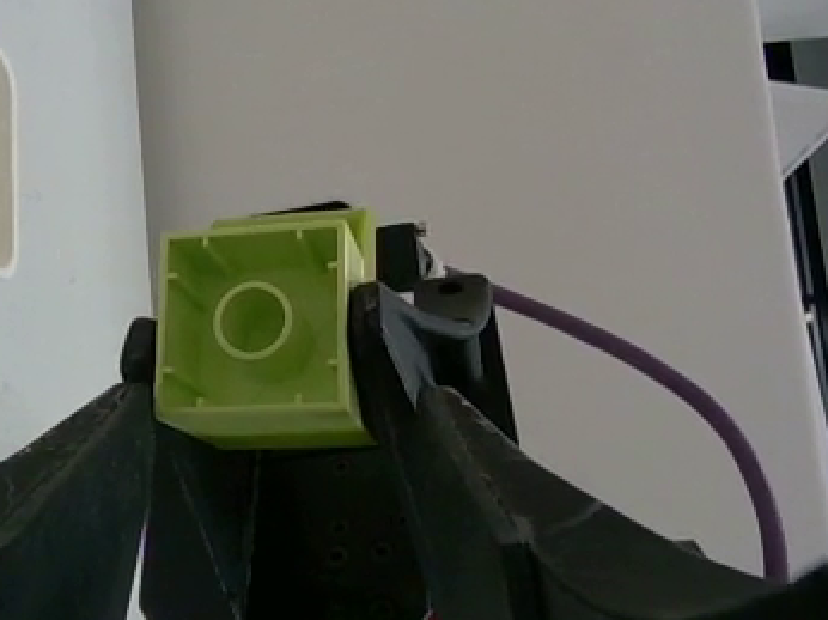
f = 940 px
Looking at this image, is the lime green lego located at column 257, row 377 narrow enough for a gripper whose fingers open to 2 centimetres? Format: JSON
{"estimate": false}
Should the lime green lego located at column 257, row 377 go left or right if it is to be horizontally centred in this photo? Format: JSON
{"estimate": "right"}
